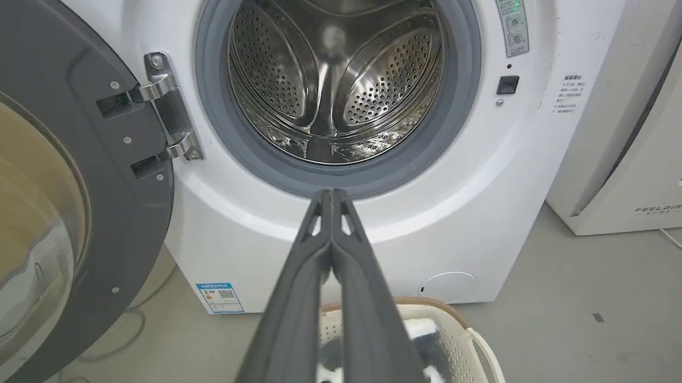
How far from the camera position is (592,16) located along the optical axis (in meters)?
0.280

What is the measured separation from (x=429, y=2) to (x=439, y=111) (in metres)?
0.134

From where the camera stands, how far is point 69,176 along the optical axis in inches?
10.55

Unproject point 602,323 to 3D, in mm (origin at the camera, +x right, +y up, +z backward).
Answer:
(540, -275, -581)

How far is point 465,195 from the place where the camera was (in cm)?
43.2

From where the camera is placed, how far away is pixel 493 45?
317mm

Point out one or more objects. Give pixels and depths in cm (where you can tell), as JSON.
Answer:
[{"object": "steel drum", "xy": [333, 77]}, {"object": "black-framed door", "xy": [40, 211], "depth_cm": 20.6}, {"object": "white washing machine", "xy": [270, 235], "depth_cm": 46.8}]

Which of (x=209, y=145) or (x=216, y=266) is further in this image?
(x=216, y=266)

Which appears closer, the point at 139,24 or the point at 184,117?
the point at 139,24

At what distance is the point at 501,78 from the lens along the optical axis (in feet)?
1.109

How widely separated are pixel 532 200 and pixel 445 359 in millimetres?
285

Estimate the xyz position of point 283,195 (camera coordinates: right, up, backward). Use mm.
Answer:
(-91, -6, -444)

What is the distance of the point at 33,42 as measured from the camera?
0.215 meters

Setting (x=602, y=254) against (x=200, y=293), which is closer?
(x=200, y=293)

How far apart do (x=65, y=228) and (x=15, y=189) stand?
4.9cm

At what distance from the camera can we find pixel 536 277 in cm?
67.7

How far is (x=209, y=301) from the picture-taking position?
1.925ft

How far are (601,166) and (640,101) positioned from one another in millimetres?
163
